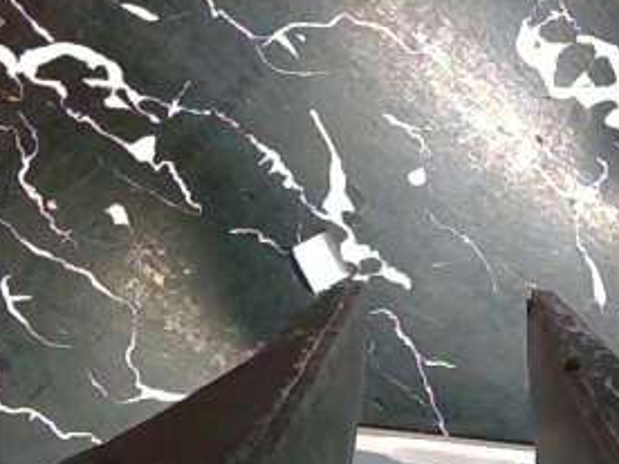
**Question:** Measure how far the point at (108,238) and the point at (400,43) are from each other. In cm, please. Digits only.
**Answer:** 10.5

**Question:** The point at (108,238) — depth? In cm, please. Digits only.
**Answer:** 27.2

**Question:** How far is the point at (400,43) from where the picture was taken? In cm, please. Digits only.
**Answer:** 26.7

**Question:** Is the point at (427,362) out past 70cm from the camera?
**Answer:** no

**Question:** What distance separates the point at (422,25) from the camera? In cm, please. Digits only.
**Answer:** 26.6

